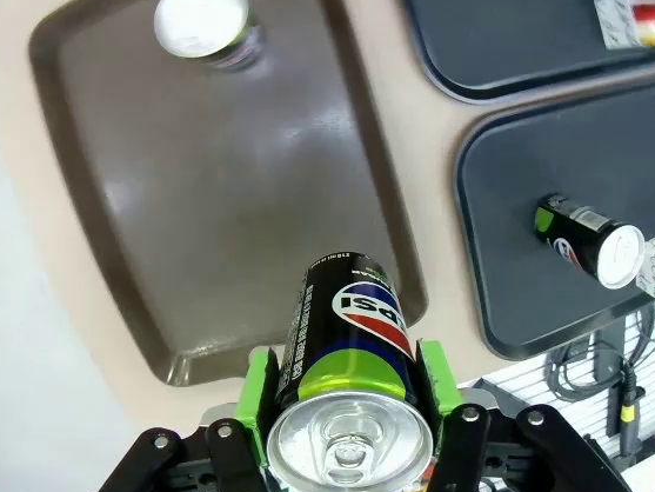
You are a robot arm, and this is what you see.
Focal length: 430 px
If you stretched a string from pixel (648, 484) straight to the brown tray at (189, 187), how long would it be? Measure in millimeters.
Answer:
approx 1154 millimeters
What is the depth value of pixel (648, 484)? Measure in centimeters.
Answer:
It's roughly 70.2 centimeters from the lens.
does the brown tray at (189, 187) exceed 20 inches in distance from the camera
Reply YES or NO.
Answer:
NO
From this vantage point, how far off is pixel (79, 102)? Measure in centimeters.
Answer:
It's 34.0 centimeters away.
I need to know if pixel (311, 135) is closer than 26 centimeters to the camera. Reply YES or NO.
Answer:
NO
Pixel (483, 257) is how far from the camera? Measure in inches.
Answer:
15.7 inches.
